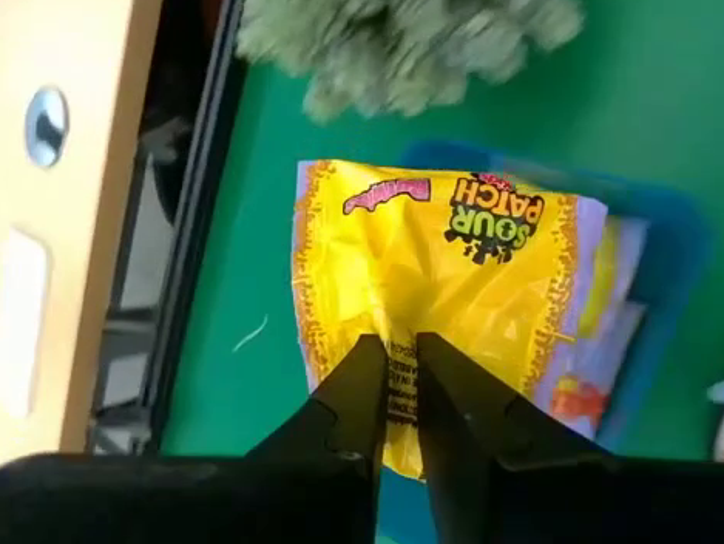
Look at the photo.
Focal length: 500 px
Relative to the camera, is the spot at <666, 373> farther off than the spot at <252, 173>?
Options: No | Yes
No
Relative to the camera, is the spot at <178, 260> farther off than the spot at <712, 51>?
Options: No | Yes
Yes
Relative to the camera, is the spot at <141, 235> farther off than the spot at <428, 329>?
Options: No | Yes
Yes
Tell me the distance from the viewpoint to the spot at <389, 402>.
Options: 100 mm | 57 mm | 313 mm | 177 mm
100 mm
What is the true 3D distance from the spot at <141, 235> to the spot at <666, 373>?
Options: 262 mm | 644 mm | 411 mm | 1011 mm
411 mm
